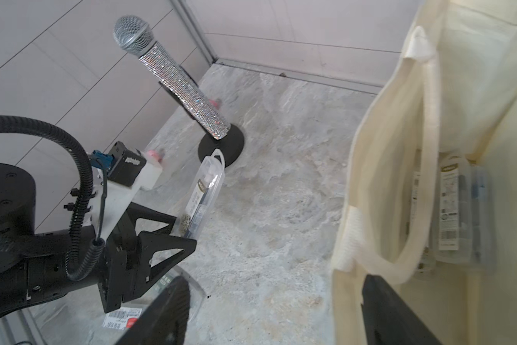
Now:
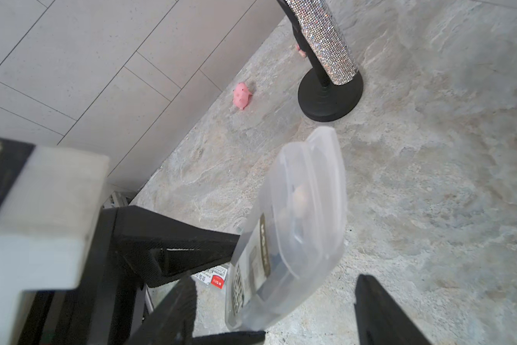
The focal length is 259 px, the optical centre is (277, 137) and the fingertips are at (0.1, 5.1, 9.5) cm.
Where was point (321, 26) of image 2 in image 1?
[196, 102]
